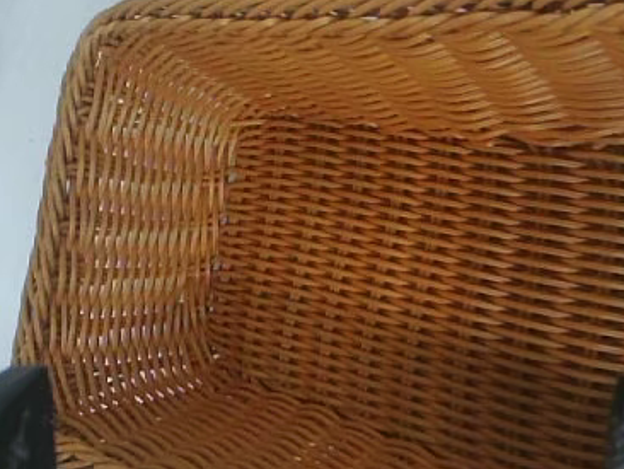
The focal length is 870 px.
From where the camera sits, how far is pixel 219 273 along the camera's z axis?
1.327 feet

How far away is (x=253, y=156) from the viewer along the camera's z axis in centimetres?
39.8

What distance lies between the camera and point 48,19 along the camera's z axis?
0.531 m

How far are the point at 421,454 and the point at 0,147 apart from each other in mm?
347

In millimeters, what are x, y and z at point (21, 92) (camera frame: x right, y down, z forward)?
(-178, -87, 540)

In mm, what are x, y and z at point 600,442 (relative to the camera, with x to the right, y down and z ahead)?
(94, 68, 288)

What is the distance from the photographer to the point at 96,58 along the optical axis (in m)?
0.341

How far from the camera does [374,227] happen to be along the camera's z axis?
353mm

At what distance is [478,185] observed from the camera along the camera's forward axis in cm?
32.5

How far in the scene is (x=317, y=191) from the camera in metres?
0.373

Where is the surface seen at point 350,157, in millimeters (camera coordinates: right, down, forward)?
(16, -32, 363)

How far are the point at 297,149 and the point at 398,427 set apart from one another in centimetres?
12.8

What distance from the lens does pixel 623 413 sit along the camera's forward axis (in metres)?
0.116

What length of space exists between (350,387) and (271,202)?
92 millimetres

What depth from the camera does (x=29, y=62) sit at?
53.8 centimetres
